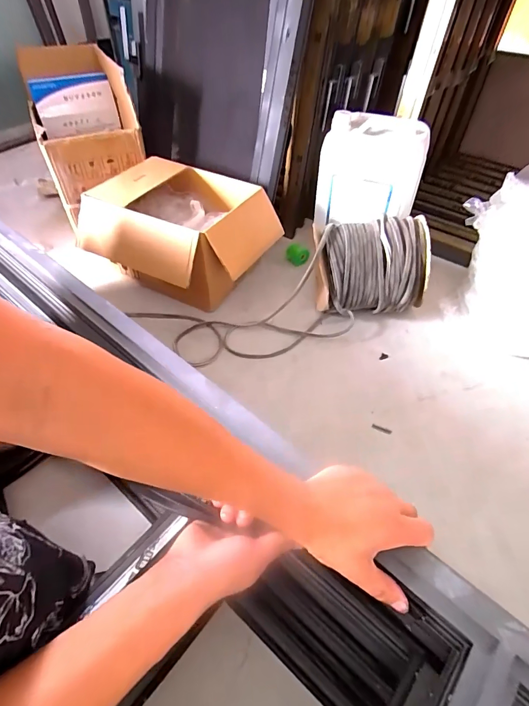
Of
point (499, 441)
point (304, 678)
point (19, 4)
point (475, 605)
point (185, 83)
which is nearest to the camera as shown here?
point (475, 605)

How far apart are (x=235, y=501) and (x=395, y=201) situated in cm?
110.6

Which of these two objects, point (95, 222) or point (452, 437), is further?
point (95, 222)

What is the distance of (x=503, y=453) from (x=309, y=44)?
3.745 ft

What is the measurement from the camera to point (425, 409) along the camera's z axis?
0.909m

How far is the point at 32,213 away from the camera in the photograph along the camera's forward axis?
1.581 meters

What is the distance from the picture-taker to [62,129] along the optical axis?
136.2 cm

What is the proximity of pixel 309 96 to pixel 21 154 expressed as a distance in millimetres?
1383

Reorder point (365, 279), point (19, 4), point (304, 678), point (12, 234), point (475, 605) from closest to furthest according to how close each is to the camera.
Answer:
1. point (475, 605)
2. point (304, 678)
3. point (12, 234)
4. point (365, 279)
5. point (19, 4)

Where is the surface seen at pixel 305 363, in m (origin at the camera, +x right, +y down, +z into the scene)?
(0.109, 0.029, 1.012)

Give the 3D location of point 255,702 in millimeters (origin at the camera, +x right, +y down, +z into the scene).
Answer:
(-13, 520, 573)

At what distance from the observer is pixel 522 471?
81.6 centimetres

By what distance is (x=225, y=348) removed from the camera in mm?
1048

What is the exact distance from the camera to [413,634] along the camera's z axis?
0.370 metres

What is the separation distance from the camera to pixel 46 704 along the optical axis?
0.835 ft

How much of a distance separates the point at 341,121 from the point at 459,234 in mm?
537

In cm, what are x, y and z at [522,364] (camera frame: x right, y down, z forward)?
(66.1, 2.9, 98.6)

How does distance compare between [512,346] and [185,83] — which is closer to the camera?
[512,346]

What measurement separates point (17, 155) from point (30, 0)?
713 millimetres

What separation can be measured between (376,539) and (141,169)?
1169mm

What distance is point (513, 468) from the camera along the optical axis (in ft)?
2.679

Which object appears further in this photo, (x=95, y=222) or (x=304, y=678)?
(x=95, y=222)

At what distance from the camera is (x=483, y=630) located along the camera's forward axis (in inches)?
12.50
